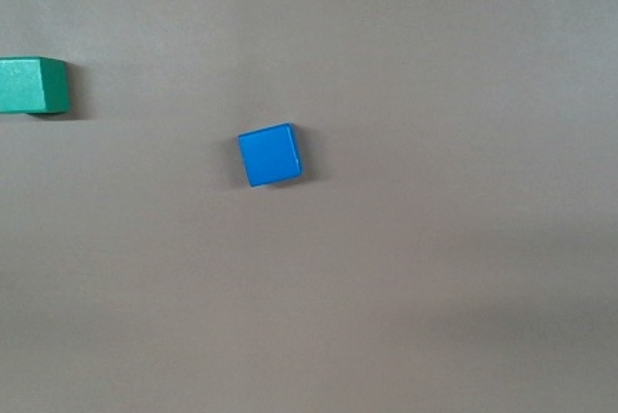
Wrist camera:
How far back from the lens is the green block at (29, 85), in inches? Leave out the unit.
19.8
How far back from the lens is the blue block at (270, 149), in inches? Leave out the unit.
20.1
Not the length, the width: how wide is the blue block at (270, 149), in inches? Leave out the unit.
2.0
